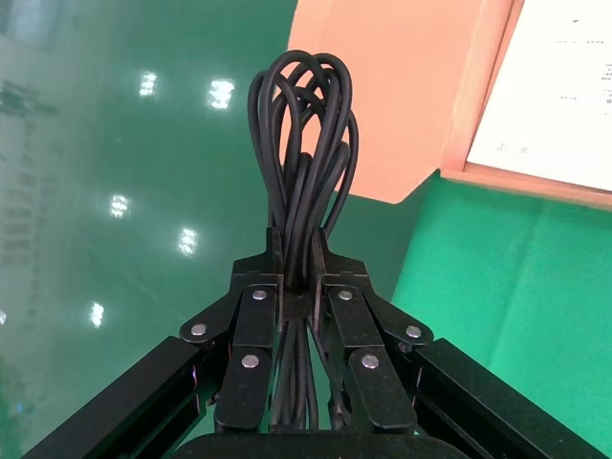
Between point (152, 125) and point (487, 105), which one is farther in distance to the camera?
point (152, 125)

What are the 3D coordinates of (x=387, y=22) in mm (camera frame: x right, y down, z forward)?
(85, -217, 445)

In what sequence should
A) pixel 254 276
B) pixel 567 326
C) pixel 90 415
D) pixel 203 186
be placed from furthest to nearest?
1. pixel 203 186
2. pixel 567 326
3. pixel 254 276
4. pixel 90 415

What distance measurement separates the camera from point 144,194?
805mm

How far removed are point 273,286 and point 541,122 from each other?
36.2 cm

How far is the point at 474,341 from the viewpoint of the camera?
419mm

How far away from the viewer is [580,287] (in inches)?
14.64

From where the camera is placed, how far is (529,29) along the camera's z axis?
0.402m

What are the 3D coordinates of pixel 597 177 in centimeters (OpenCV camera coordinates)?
(24.1, -4.3, 36.4)

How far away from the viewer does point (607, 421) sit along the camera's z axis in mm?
356

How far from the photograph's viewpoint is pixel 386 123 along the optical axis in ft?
1.433

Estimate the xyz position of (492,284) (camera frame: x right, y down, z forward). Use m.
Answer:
(0.178, 0.053, 0.413)

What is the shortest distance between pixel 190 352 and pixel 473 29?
40.4 cm

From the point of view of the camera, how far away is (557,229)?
385mm

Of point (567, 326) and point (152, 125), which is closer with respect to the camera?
point (567, 326)

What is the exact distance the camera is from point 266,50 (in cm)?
61.1

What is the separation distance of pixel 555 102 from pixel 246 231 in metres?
0.404

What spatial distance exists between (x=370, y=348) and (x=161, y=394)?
0.049 m

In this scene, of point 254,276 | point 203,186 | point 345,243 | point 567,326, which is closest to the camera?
point 254,276

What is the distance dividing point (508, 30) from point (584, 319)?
10.79 inches

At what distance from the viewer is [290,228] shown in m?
0.154

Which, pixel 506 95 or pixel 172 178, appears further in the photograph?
pixel 172 178

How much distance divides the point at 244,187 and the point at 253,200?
29mm
